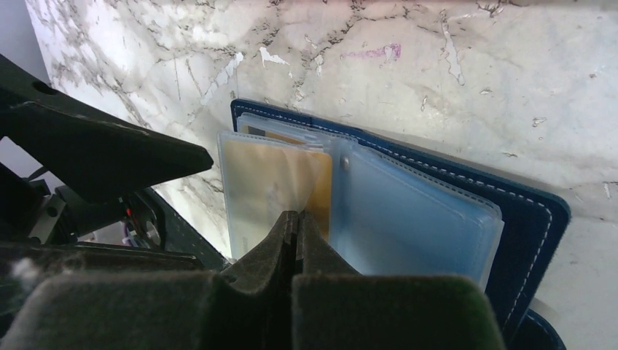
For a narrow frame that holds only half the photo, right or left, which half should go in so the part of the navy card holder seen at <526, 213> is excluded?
left
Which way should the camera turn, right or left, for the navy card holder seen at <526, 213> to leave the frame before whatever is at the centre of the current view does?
left
